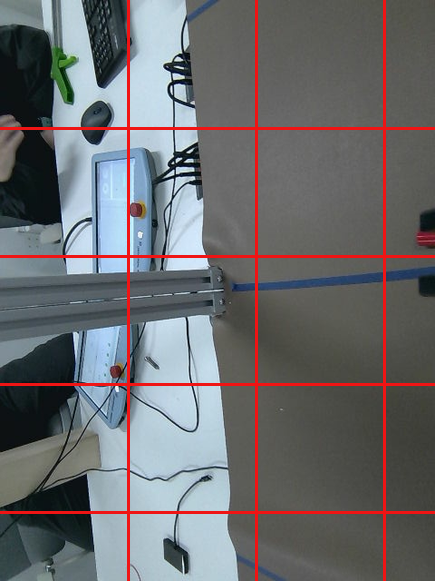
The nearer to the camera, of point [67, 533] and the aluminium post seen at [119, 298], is the aluminium post seen at [119, 298].
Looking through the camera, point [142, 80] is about 34.6 inches away.
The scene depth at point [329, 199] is 18.7 inches.
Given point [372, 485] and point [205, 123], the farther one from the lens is point [205, 123].
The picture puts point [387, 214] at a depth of 16.9 inches.
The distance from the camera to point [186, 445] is 34.1 inches.
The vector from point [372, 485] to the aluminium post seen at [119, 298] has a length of 13.9 inches.
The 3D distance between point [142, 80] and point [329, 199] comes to 23.6 inches.
